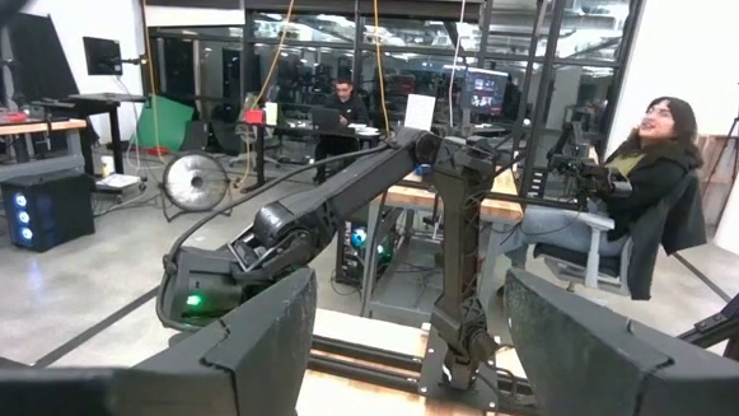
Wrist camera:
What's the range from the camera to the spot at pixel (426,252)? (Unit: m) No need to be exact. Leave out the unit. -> 2.8
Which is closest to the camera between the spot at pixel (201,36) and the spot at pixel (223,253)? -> spot at pixel (223,253)
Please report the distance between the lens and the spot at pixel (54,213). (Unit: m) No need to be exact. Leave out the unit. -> 3.0
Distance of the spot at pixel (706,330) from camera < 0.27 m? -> no
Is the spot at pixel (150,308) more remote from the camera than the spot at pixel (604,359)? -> yes
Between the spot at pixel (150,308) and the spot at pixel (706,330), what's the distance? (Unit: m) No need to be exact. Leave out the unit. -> 2.5
